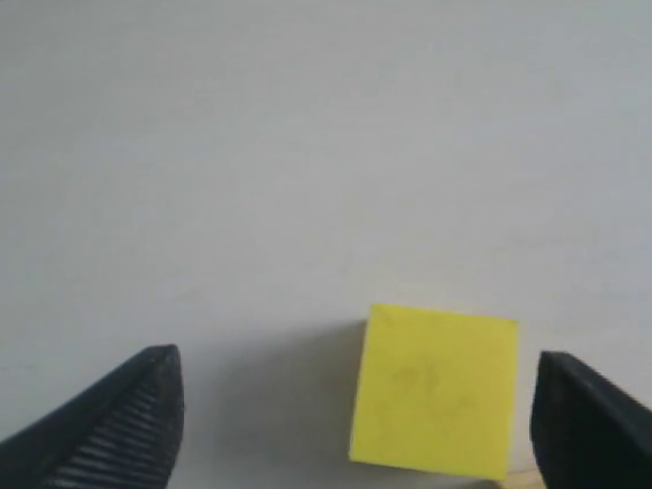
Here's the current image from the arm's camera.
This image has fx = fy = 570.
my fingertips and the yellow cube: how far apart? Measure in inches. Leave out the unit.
4.2

